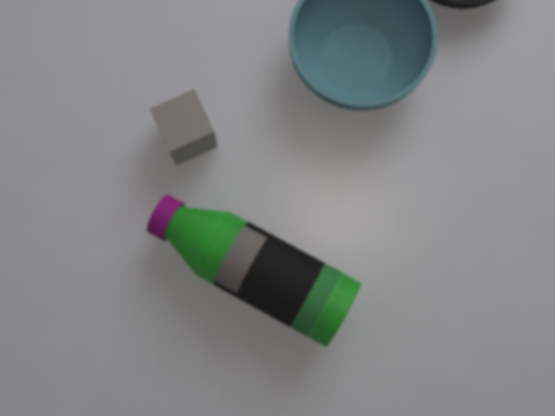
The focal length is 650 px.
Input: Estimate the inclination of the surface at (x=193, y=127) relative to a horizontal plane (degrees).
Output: 1
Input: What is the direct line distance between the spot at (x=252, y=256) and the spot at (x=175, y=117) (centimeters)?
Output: 11
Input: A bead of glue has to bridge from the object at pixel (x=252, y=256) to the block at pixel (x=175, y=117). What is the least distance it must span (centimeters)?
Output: 3
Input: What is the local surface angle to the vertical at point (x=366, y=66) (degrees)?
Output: 90
